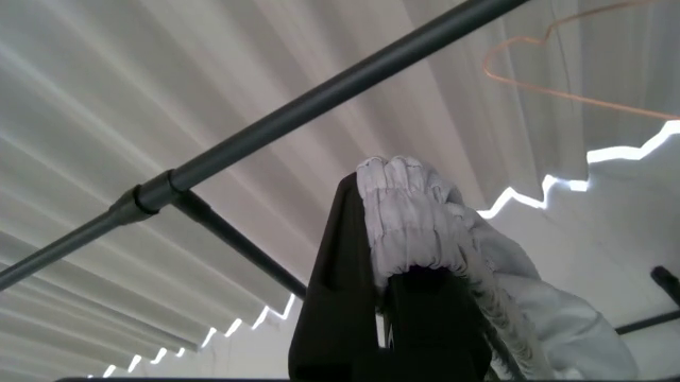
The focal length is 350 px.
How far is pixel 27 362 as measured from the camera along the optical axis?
1.691 meters

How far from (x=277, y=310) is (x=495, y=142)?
121.9 cm

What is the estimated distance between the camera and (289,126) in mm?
334

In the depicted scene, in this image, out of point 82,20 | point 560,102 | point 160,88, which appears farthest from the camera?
point 560,102

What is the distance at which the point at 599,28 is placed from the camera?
0.938 metres

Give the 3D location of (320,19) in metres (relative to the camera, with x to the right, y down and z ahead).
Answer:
(-0.054, -0.432, 0.848)

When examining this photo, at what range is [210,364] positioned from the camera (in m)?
1.658

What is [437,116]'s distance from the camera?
1078 millimetres

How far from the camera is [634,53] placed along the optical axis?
1.006 meters

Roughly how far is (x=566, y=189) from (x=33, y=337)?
2.414 metres

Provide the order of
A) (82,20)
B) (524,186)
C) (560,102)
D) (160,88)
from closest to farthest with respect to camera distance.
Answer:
(82,20)
(160,88)
(560,102)
(524,186)

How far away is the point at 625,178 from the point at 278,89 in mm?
1268

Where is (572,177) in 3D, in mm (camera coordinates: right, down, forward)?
(877, -58, 1304)

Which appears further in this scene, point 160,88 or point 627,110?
point 627,110

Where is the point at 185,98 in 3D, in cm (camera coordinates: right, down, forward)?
(-43.2, -26.2, 93.7)

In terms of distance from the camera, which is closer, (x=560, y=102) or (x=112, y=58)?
(x=112, y=58)

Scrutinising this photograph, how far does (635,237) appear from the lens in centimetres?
112.3

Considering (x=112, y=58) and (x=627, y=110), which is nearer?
(x=112, y=58)

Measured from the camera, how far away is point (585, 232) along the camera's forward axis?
47.44 inches

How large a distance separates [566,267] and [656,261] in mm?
233

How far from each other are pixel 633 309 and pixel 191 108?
141.3cm

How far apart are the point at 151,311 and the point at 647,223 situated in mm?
1980

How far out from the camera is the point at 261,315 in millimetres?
1685
